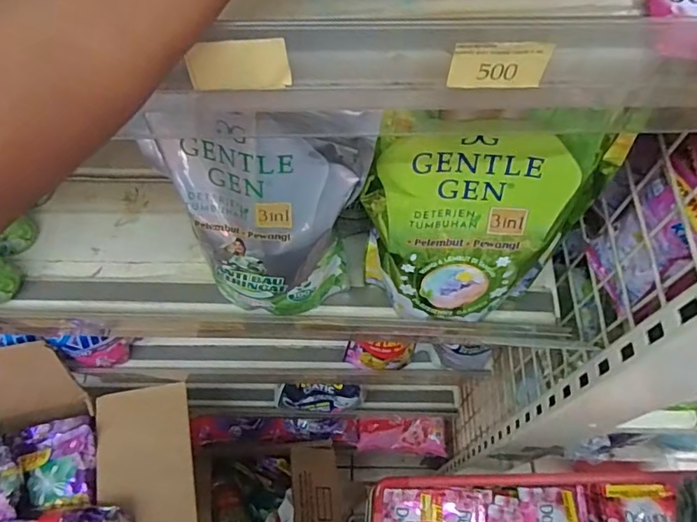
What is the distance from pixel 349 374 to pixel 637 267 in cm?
44.4

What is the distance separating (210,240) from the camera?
0.453 metres

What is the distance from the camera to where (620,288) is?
50.7cm

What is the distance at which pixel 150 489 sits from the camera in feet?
2.452

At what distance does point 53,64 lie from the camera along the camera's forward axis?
0.206 metres

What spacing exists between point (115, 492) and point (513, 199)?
0.704 meters

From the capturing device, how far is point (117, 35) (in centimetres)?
21.5

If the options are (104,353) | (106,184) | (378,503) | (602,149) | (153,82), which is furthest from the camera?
(104,353)

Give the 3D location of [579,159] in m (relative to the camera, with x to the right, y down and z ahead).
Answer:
(0.162, -0.071, 0.375)

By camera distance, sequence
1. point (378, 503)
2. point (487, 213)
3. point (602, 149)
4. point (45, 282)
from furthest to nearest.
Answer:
point (378, 503) > point (45, 282) > point (487, 213) > point (602, 149)

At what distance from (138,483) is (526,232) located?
2.205 feet

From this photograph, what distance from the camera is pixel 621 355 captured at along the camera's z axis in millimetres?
437

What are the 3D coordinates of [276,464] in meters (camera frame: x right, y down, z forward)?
(-0.171, 0.486, 1.193)

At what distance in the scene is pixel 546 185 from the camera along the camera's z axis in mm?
396

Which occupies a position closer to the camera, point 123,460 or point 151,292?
point 151,292

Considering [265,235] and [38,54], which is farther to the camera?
[265,235]

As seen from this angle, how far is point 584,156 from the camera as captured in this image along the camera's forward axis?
37.2 centimetres

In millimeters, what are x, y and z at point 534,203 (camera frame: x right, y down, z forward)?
(143, -43, 408)

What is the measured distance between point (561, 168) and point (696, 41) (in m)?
0.107

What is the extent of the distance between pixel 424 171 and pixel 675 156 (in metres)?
0.222

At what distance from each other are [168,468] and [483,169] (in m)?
0.654

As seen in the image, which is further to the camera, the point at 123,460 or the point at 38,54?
the point at 123,460

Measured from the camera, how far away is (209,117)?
1.245 ft
